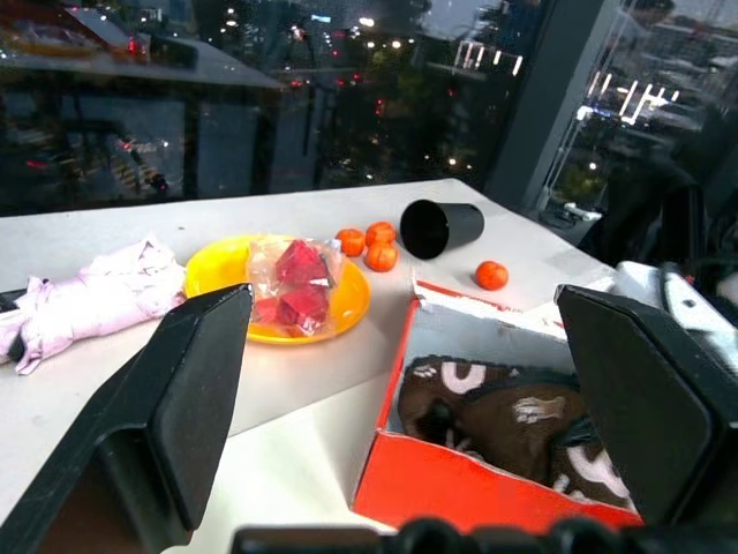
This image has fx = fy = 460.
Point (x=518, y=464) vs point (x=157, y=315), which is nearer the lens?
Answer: point (x=518, y=464)
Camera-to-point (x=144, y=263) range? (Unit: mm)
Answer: 371
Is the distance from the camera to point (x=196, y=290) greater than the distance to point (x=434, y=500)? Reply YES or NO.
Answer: YES
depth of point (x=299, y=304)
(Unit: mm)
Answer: 404
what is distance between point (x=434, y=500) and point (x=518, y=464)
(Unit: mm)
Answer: 57
